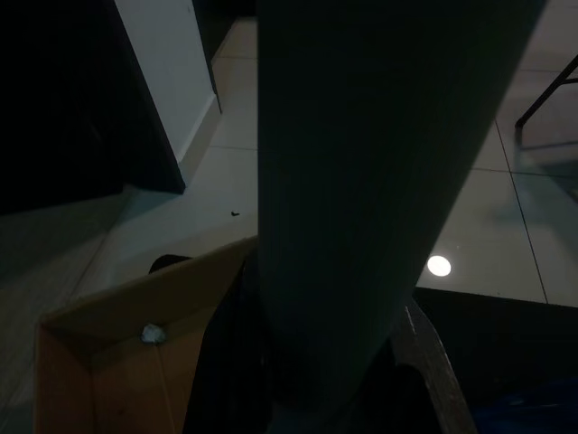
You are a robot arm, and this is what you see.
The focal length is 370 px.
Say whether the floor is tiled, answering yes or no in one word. Yes
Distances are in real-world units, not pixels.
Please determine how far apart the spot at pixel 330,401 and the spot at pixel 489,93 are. 6.1 centimeters
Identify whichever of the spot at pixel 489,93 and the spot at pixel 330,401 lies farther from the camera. the spot at pixel 330,401
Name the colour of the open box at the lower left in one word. Brown
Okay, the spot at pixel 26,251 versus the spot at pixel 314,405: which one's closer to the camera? the spot at pixel 314,405
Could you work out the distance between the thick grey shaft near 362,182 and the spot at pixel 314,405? 4.9 centimeters
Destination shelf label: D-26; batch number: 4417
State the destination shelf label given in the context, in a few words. Shelf D-26
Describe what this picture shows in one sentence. A dim indoor view looks down past a thick, dark grey-green shaft at an open cardboard box on a tiled floor, with a doorway and wall edge behind.
